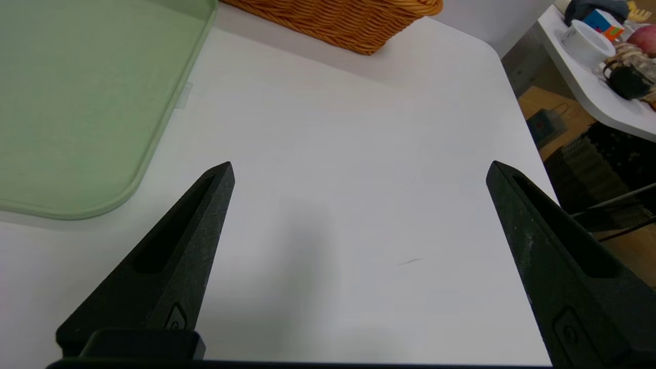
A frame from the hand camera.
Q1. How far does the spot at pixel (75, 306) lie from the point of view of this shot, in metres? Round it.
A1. 0.17 m

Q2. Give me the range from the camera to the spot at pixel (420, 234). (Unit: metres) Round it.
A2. 0.28 m

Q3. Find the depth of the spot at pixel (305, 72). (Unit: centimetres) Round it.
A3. 34 cm

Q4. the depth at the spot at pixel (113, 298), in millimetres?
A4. 66 mm

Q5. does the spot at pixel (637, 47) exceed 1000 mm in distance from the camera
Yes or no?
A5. no

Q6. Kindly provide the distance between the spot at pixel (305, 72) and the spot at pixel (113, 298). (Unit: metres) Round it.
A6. 0.30 m

